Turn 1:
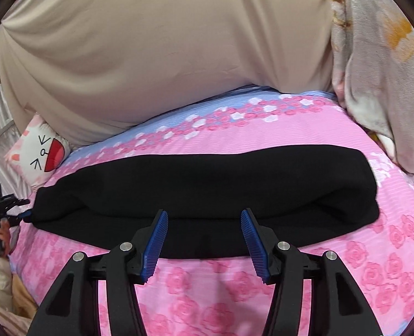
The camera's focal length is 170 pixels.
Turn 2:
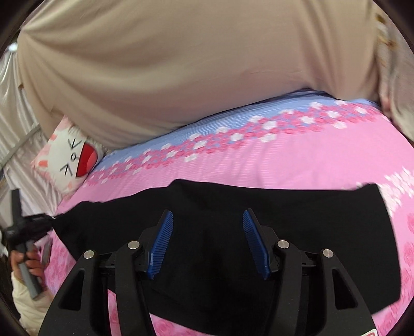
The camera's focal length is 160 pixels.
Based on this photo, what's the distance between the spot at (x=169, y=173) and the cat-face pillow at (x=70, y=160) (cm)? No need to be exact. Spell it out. Sixty-one centimetres.
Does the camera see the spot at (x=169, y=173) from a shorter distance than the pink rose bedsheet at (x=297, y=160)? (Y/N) N.
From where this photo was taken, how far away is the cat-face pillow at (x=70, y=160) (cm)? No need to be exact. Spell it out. Fifty-eight centimetres.
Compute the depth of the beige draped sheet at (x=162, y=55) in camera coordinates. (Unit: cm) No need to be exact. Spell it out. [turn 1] Thirty-nine centimetres.
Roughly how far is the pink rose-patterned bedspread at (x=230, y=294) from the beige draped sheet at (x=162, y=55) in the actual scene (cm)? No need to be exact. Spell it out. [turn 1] Fifty-three centimetres.
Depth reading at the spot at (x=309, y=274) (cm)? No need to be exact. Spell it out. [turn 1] Six centimetres.
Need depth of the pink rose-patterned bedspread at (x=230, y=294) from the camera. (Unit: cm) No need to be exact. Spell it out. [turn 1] Fourteen centimetres.
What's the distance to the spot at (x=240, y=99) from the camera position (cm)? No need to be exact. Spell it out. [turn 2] Forty-five centimetres.
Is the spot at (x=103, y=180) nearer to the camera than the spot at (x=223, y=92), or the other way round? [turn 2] The spot at (x=223, y=92).
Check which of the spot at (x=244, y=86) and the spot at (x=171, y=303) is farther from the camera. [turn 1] The spot at (x=244, y=86).
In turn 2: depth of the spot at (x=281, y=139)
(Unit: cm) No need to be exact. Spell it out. Thirty-four centimetres.
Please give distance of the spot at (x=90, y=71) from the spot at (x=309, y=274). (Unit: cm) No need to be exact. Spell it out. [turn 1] Sixty-five centimetres.
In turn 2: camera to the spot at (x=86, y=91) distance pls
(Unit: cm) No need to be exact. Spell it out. Forty-two centimetres.
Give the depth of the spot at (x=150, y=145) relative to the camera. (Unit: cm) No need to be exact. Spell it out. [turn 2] Fifty-eight centimetres.
